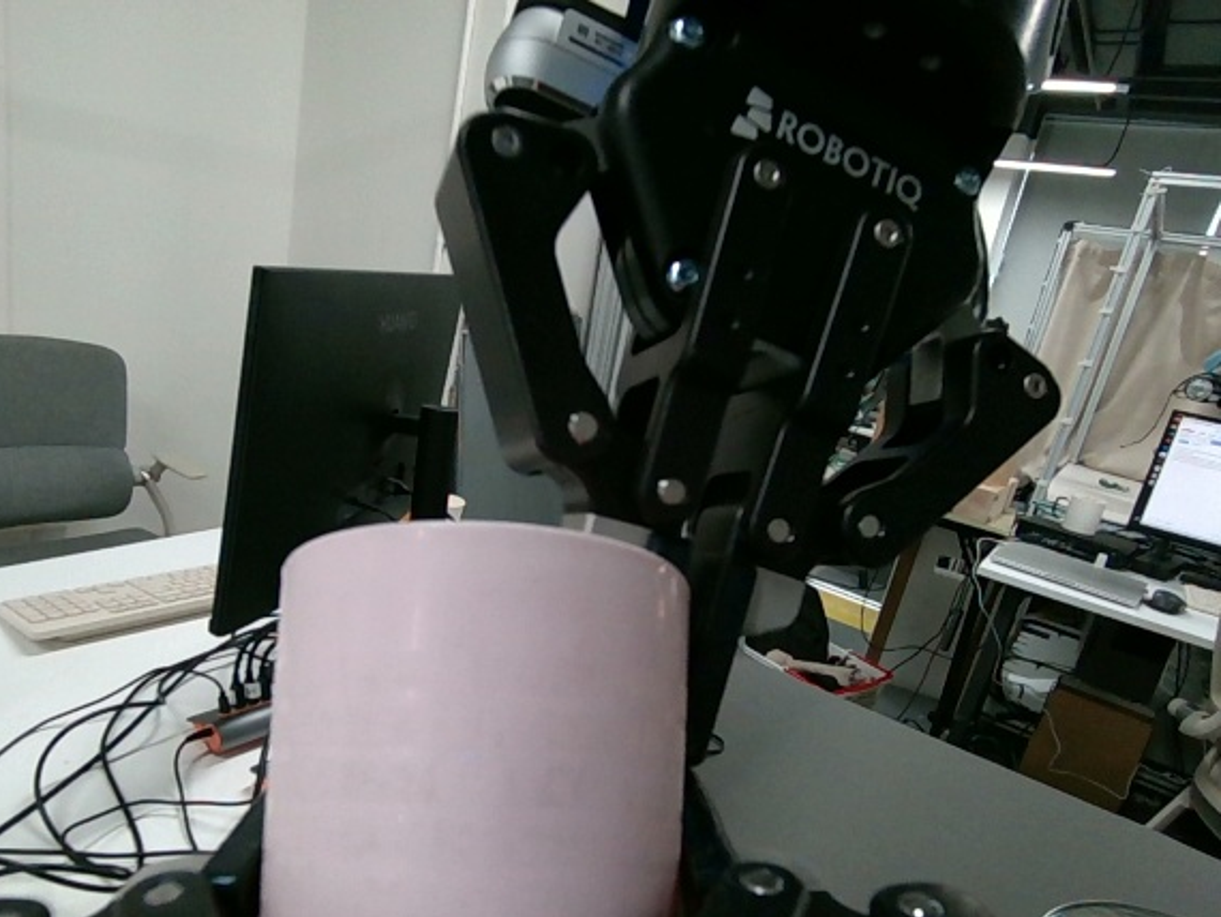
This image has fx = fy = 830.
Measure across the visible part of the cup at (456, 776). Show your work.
Actual size ≈ 6.0 cm
Edge pixels: (272, 771), (681, 784)
Size in pixels = √((681 − 272)² + (784 − 771)²) = 409 px
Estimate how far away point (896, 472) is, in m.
0.184
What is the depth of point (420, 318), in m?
0.972
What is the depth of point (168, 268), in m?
2.252
